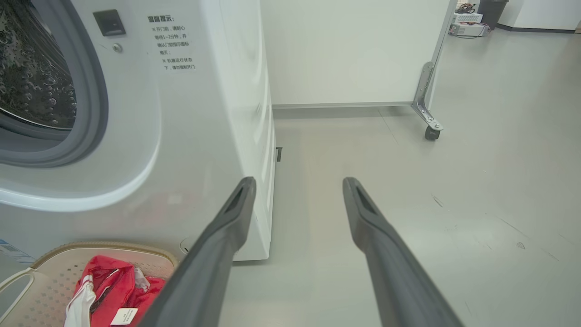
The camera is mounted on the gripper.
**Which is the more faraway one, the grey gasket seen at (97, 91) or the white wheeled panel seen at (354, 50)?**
The white wheeled panel.

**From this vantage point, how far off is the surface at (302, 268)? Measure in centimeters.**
49.3 centimeters.

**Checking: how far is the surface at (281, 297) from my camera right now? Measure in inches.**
17.7 inches.

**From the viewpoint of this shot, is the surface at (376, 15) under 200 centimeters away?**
Yes.

